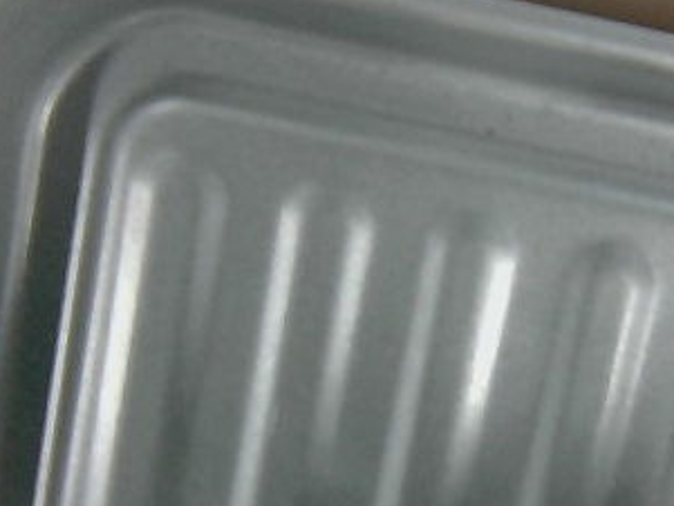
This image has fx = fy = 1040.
The z-distance from the camera to the spot at column 652, row 57 is 0.132 meters.
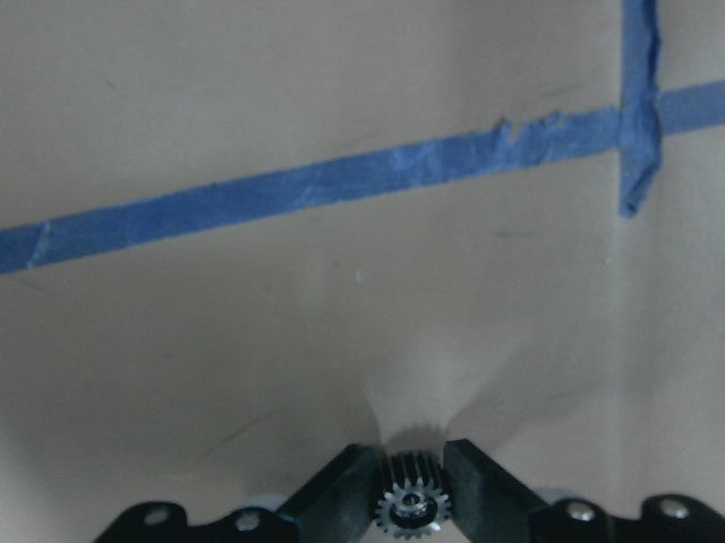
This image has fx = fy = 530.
The z-distance from the camera to the spot at column 431, row 330 is 0.136 meters.
